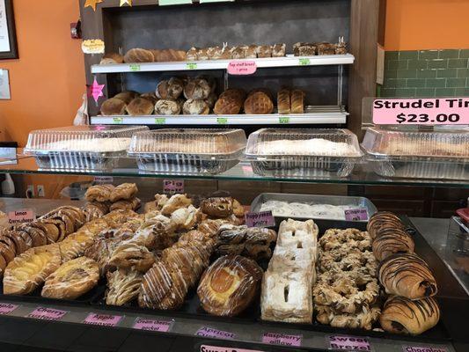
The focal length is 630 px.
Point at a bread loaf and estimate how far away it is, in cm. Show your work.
Location: (139, 55)
Edge pixels: (124, 56), (154, 56)
Apparent span = 154 - 124 = 30 px
Real span ≈ 12.6 cm
Distance = focal length * real span / apparent span = 630 * 12.6 / 30 = 264.6 cm
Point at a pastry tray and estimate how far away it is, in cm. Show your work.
Location: (313, 201)
Edge pixels: (252, 202), (376, 207)
Apparent span = sqrt((376 - 252)^2 + (207 - 202)^2) = 124 px
Real span ≈ 37.7 cm
Distance = focal length * real span / apparent span = 630 * 37.7 / 124 = 191.5 cm
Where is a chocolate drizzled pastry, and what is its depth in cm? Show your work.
Location: (406, 276)
Edge pixels: (379, 266), (437, 289)
Apparent span = sqrt((437 - 379)^2 + (289 - 266)^2) = 62 px
Real span ≈ 11.7 cm
Distance = focal length * real span / apparent span = 630 * 11.7 / 62 = 118.9 cm
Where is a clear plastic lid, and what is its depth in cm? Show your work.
Location: (82, 139)
Edge pixels: (27, 143), (148, 128)
Apparent span = sqrt((148 - 27)^2 + (143 - 128)^2) = 122 px
Real span ≈ 28.2 cm
Distance = focal length * real span / apparent span = 630 * 28.2 / 122 = 145.6 cm
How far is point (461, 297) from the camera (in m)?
1.234
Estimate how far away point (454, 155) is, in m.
1.207
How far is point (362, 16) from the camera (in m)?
2.487
